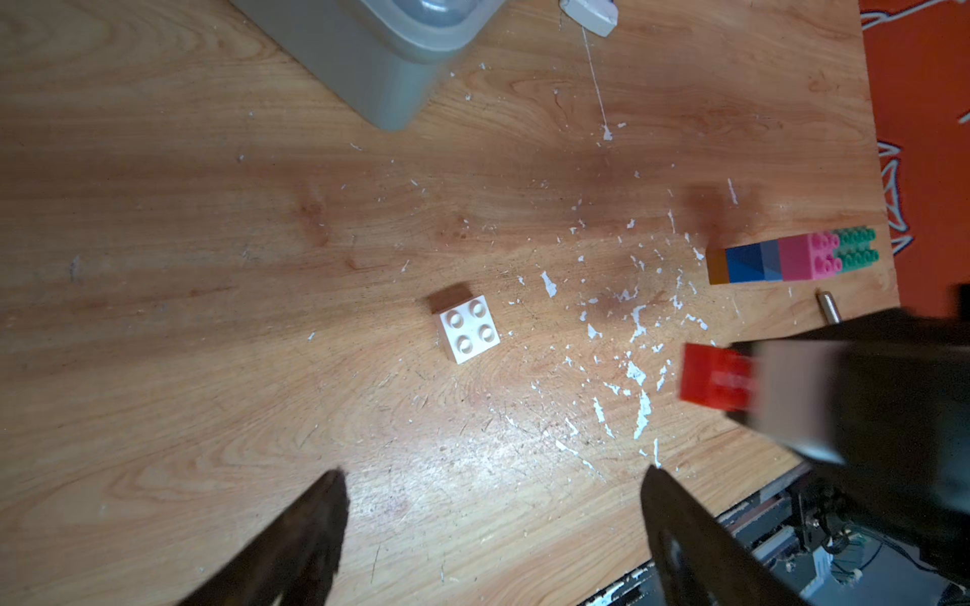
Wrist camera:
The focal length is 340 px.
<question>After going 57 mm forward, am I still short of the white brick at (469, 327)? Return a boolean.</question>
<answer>True</answer>
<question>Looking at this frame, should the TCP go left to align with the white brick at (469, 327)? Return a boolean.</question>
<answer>True</answer>
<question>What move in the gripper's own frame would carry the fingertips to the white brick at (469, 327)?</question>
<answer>13 mm left / 27 mm down / 120 mm forward</answer>
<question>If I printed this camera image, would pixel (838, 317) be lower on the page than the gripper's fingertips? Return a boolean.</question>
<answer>False</answer>
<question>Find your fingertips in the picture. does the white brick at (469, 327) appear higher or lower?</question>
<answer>Higher</answer>
